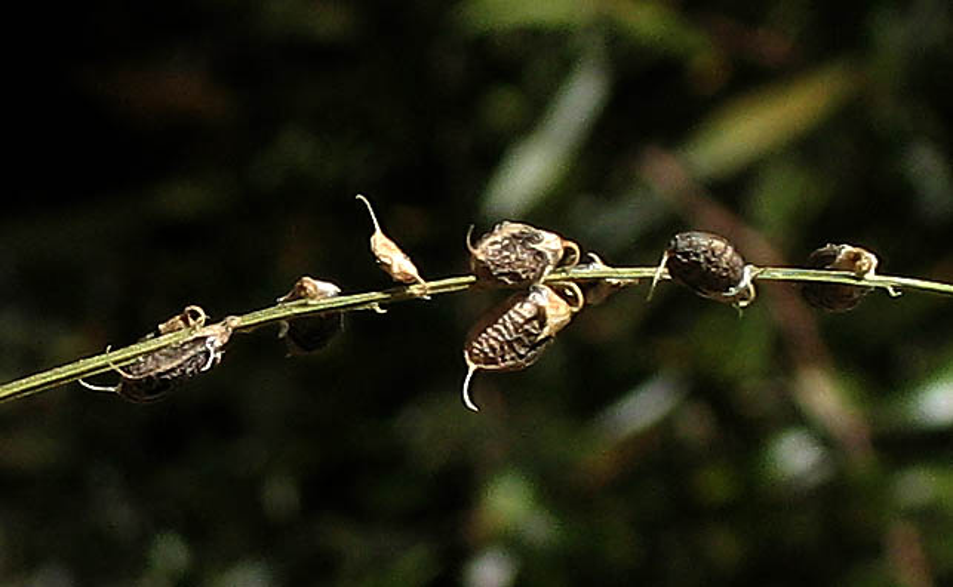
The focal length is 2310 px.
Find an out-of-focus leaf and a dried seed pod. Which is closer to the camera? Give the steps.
Out-of-focus leaf: at (766, 120), depth ~ 16.3 cm
Dried seed pod: at (171, 365), depth ~ 7.9 cm
Depths: 7.9 < 16.3
Answer: dried seed pod
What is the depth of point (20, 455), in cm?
17.1
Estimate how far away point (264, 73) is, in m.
0.186
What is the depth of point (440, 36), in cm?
17.3
